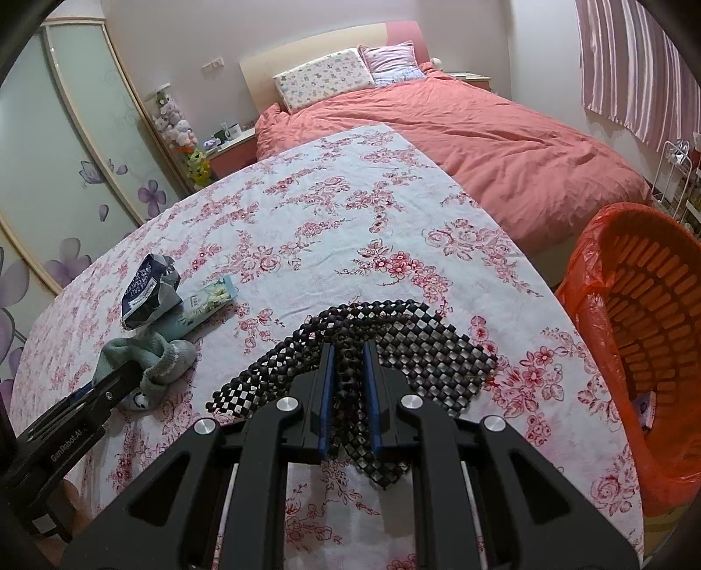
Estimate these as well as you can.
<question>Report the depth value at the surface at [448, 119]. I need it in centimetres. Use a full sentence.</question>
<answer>Measured from the camera, the surface at [448, 119] is 97.1 centimetres away.</answer>
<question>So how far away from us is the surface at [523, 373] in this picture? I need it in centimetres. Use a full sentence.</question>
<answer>The camera sees the surface at [523, 373] at a depth of 10.3 centimetres.</answer>
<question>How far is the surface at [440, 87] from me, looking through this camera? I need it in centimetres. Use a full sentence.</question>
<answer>Along the camera's viewing axis, the surface at [440, 87] is 135.0 centimetres out.</answer>
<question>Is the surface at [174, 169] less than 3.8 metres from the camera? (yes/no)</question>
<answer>yes</answer>
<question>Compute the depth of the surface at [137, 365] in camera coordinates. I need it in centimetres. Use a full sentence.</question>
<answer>The distance from the camera to the surface at [137, 365] is 13.2 centimetres.</answer>
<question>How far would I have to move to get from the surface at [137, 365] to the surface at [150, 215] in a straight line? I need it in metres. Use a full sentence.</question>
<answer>Going straight from the surface at [137, 365] to the surface at [150, 215] covers 1.848 metres.</answer>
